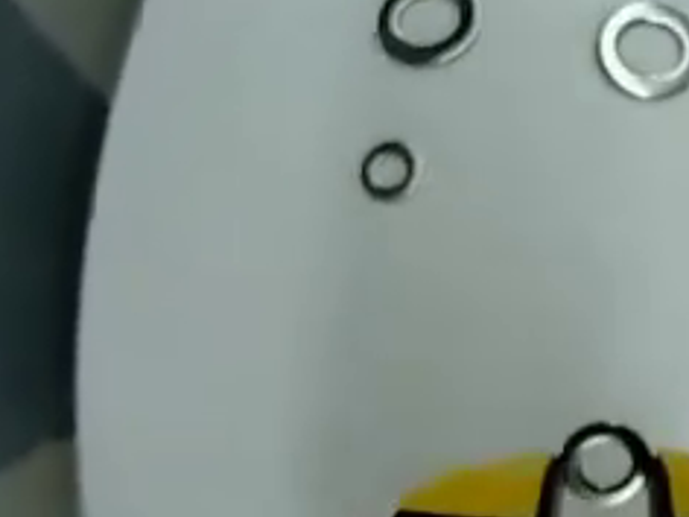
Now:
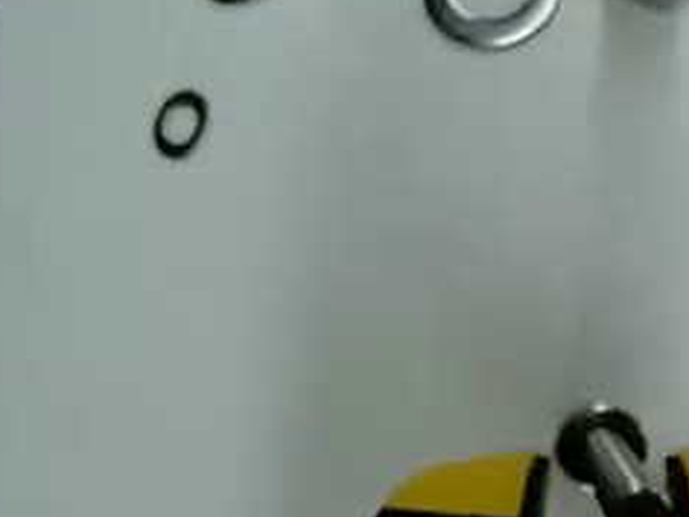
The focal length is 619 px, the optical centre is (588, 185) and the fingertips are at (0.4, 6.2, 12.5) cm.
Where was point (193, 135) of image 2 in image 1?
[403, 180]
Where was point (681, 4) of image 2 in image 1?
out of view
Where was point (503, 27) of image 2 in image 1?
[663, 81]
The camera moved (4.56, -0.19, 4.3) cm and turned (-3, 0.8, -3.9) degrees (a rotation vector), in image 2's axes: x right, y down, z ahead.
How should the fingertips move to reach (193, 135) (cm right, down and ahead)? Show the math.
Same point in image 1: (403, 180)
Lens distortion: too large to triangulate
Depth ≈ 14.0 cm
Right of the camera ≈ -10.5 cm
Down from the camera ≈ -1.3 cm
From the fingertips = (right, down, depth) − fingertips = (-10.5, -1.3, 14.0) − (0.4, 6.2, 12.5) = (-10.9, -7.5, 1.5) cm
Between the fingers? no
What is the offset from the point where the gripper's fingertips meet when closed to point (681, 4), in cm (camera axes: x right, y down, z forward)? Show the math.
Same point in image 1: out of view, so can't triangulate
Depth ≈ 15.9 cm
Right of the camera ≈ 2.5 cm
Down from the camera ≈ -4.8 cm
From the fingertips = (right, down, depth) − fingertips = (2.5, -4.8, 15.9) − (0.4, 6.2, 12.5) = (2.1, -11.0, 3.4) cm
Between the fingers? no
